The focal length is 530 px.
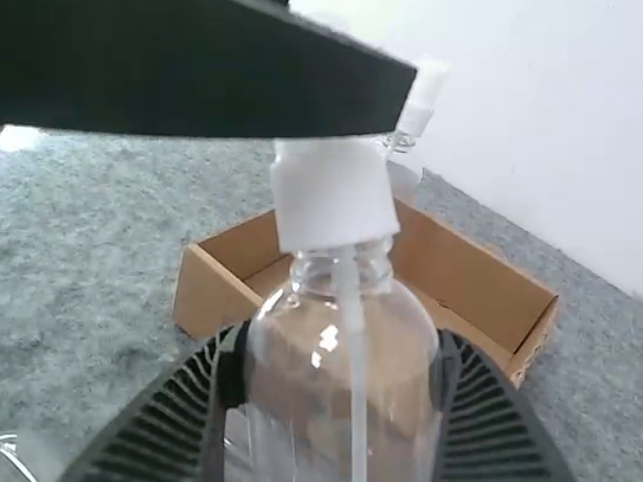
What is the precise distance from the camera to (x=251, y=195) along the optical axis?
403 millimetres

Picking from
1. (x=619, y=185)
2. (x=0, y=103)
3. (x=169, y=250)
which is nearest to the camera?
(x=0, y=103)

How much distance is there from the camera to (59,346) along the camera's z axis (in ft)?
0.845

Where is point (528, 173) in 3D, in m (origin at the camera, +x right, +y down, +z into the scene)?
(0.184, -0.060, 0.469)

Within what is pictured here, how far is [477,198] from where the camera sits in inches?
20.00

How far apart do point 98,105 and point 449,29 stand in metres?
0.468

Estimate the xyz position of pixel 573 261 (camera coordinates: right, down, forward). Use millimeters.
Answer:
(221, 18, 465)

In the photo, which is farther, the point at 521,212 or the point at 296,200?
the point at 521,212

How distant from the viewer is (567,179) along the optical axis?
1.480ft

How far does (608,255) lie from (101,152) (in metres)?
0.415

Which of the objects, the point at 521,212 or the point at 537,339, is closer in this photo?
the point at 537,339

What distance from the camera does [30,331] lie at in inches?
10.23

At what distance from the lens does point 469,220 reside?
470 mm

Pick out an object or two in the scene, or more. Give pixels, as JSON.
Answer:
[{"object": "clear bottle", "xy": [342, 361]}]

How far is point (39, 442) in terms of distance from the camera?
0.220 metres

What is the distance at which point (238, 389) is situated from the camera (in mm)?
120

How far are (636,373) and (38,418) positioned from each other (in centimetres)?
36.2

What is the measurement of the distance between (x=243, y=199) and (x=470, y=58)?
0.795 ft
